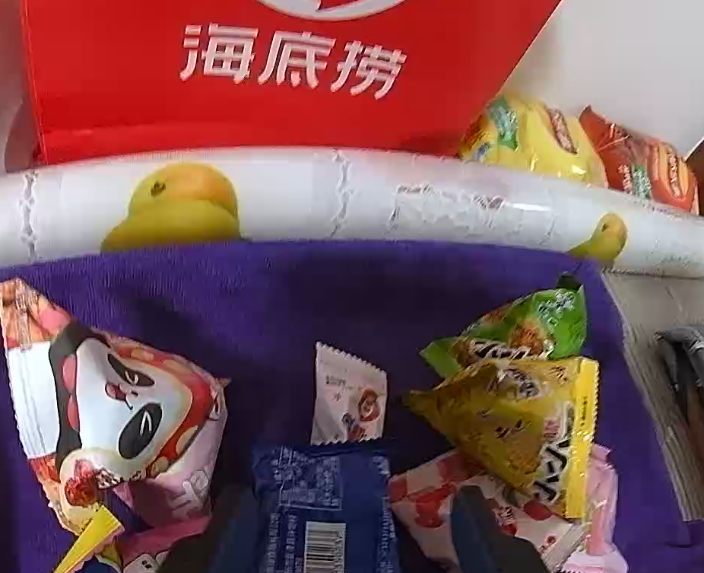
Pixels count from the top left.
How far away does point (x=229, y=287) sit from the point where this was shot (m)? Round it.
0.19 meters
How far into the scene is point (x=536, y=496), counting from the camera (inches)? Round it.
6 inches
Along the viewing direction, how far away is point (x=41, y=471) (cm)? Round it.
9 centimeters
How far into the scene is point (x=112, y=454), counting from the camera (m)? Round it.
0.10 meters
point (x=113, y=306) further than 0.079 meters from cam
Yes
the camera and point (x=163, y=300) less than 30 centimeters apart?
Yes
